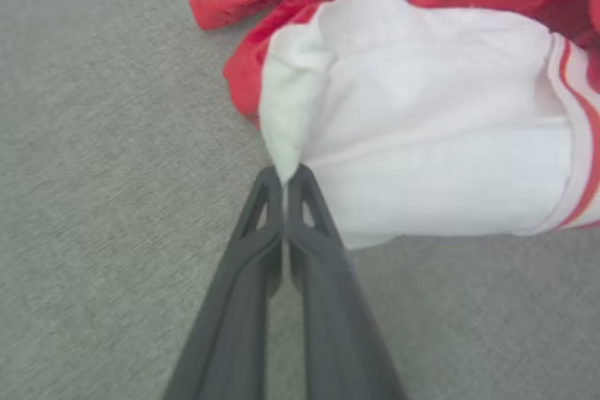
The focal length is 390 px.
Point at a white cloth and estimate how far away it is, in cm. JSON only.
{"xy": [410, 103], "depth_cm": 11.4}
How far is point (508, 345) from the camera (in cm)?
15.2
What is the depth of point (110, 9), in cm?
22.4
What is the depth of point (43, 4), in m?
0.232
